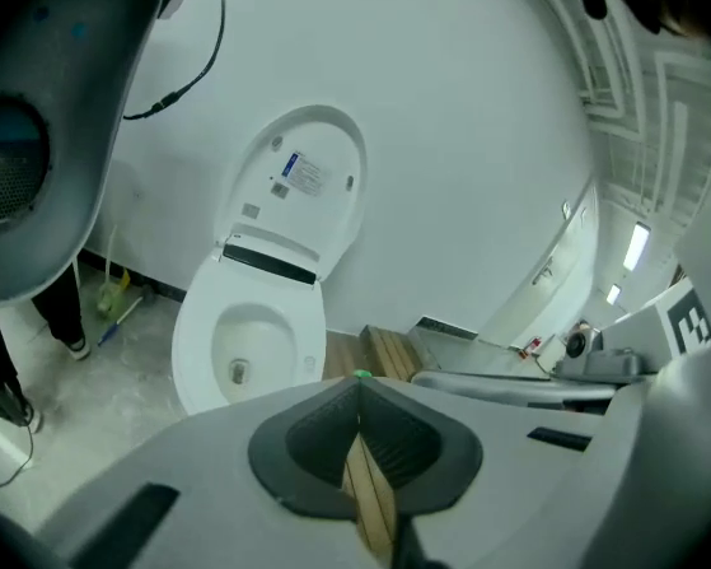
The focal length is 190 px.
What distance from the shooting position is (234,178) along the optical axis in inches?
17.84

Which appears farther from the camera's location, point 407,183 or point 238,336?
point 407,183

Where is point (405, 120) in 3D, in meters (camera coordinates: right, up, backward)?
(0.179, 0.592, -0.551)

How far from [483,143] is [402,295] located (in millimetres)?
871

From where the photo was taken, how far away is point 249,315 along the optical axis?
1.832 feet

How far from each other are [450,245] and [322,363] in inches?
33.62

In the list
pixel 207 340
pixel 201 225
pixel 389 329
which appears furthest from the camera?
pixel 389 329

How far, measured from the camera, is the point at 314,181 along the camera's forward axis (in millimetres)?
559

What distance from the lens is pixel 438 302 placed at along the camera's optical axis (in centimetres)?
116.4

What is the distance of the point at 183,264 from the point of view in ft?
2.090

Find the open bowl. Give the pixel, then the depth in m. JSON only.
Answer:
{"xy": [248, 343], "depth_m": 0.582}

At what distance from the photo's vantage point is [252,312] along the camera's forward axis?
547mm

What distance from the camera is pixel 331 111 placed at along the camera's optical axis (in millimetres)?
464

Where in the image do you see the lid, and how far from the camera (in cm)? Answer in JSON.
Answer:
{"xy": [307, 177], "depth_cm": 54.5}

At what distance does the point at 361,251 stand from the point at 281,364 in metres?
0.547

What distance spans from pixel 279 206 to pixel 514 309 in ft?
6.953

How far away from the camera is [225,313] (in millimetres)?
447

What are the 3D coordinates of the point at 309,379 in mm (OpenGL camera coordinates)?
(-103, -216, -401)
